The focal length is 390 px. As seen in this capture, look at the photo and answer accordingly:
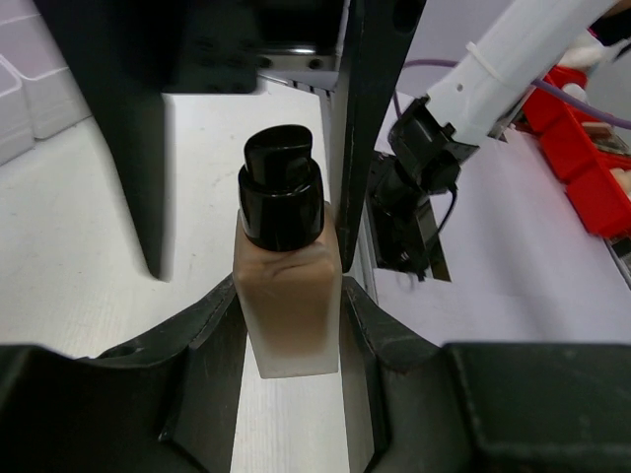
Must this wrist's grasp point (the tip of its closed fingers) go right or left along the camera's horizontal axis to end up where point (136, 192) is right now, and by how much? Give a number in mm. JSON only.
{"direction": "left", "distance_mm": 46}

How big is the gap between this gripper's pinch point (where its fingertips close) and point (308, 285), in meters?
0.038

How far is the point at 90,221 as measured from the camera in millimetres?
362

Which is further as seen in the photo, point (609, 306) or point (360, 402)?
point (609, 306)

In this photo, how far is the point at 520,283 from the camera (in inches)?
21.04

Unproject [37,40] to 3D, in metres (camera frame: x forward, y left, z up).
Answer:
(0.385, 0.272, 0.201)

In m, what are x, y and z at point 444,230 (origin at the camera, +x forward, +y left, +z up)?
(0.543, -0.191, 0.014)

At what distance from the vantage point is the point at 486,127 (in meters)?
0.390

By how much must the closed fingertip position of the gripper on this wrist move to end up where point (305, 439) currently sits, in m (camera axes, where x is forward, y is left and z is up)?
(0.170, -0.003, -0.149)

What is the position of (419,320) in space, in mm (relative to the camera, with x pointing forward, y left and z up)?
(432, -125, -90)

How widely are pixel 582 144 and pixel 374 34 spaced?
0.780 m

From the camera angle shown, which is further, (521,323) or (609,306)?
(609,306)

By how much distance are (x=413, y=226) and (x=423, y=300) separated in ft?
0.341

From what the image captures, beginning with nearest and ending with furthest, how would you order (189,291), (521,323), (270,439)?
(270,439) < (189,291) < (521,323)

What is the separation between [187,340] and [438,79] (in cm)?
73.3

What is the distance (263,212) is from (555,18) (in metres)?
0.342

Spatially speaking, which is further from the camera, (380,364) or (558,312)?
(558,312)

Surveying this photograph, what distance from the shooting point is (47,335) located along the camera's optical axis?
296 millimetres

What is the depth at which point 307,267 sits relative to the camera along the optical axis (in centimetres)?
10.9

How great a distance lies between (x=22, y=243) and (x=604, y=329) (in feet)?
2.329

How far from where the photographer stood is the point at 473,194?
61.9cm

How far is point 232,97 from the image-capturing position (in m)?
0.542

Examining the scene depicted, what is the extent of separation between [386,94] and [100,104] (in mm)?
79

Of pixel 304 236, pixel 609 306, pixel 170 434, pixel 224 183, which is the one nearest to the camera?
pixel 170 434

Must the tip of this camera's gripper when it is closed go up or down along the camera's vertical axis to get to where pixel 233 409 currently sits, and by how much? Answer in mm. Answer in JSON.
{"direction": "down", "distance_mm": 35}

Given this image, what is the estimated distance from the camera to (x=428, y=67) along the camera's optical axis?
26.52 inches

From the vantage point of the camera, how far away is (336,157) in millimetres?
130
